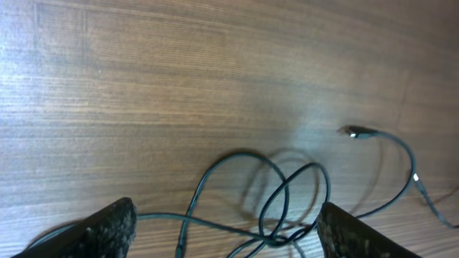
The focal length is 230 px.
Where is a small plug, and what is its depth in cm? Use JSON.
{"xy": [357, 132], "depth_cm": 33.5}
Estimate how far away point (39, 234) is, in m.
0.23
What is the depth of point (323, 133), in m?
0.33
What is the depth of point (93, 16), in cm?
21.0
